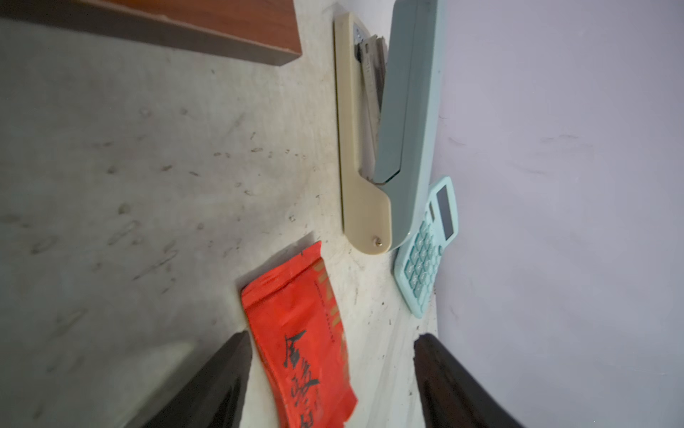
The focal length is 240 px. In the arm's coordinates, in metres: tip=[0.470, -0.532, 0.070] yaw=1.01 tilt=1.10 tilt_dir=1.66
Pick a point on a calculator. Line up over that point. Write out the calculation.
Calculator: at (416, 263)
Going straight down, the gripper lands at: (285, 332)
Gap right in the image ≈ 0.202 m
Gap up in the image ≈ 0.011 m
Image right, in the arm's axes = (cos(yaw), sin(yaw)) = (cos(1.01), sin(1.01)) = (0.532, 0.847)
Image up, in the arm's axes = (-sin(yaw), cos(yaw)) = (-0.847, 0.532)
Move = gap right × image right + gap up × image up = 0.202 × (0.532, 0.847) + 0.011 × (-0.847, 0.532) = (0.098, 0.177) m
New position = tip + move = (0.470, -0.532) + (0.098, 0.177) = (0.568, -0.355) m
Distance to move = √(0.098² + 0.177²) = 0.202 m
Lined up before the move (within 0.02 m)? 0.202 ≥ 0.02, so no
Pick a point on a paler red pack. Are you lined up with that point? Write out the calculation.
Paler red pack: at (288, 300)
Going straight down, the gripper lands at: (285, 332)
Gap right in the image ≈ 0.003 m
Gap up in the image ≈ 0.012 m
Image right, in the arm's axes = (cos(yaw), sin(yaw)) = (cos(1.01), sin(1.01)) = (0.532, 0.847)
Image up, in the arm's axes = (-sin(yaw), cos(yaw)) = (-0.847, 0.532)
Move = gap right × image right + gap up × image up = 0.003 × (0.532, 0.847) + 0.012 × (-0.847, 0.532) = (-0.009, 0.009) m
New position = tip + move = (0.470, -0.532) + (-0.009, 0.009) = (0.461, -0.523) m
Distance to move = √((-0.009)² + 0.009²) = 0.013 m
Lined up (within 0.02 m)? 0.013 < 0.02, so yes
